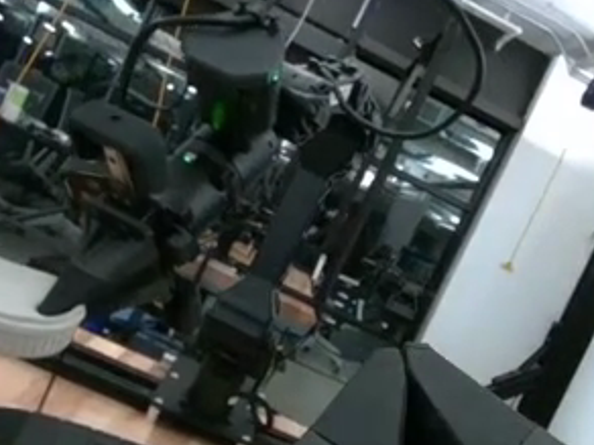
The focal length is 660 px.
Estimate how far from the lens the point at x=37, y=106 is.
About 189.2in.
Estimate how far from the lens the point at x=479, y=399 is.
About 3.2in.
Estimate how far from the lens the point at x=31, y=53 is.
About 188.8in.
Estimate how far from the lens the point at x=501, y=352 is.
About 200.5in.
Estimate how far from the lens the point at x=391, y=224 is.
About 200.8in.
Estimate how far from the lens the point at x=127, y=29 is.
About 192.9in.
